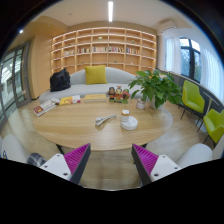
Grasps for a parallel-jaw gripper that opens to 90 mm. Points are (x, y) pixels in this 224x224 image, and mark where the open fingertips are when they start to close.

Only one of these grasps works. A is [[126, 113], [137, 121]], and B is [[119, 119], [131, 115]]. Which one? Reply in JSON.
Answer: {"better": "B", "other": "slips"}

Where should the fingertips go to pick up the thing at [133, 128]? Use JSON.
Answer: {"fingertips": [[117, 115], [130, 114]]}

